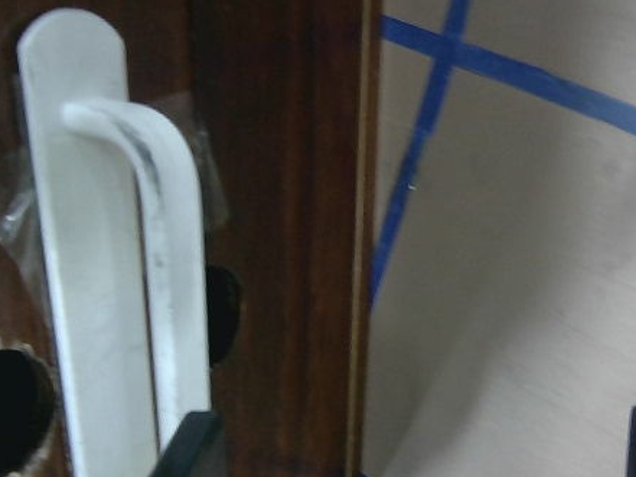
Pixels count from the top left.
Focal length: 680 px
Q1. checking depth order, the spot at (532, 120) or the spot at (183, 296) nearer the camera?
A1. spot at (183, 296)

Q2. Work out how far the spot at (622, 201) is from the camera's viewpoint. Give it in inches. Digits only.
A2. 9.9

Q3. How far is it from the spot at (532, 120) over to the spot at (392, 77)? Give it in inches. Digits only.
A3. 2.6

Q4. What's farther from the viewpoint: the spot at (116, 350) or the spot at (380, 336)?
A4. spot at (380, 336)

Q5. Looking at this photo, what's the depth of the spot at (320, 170)? Give it in inches. Digits only.
A5. 10.9

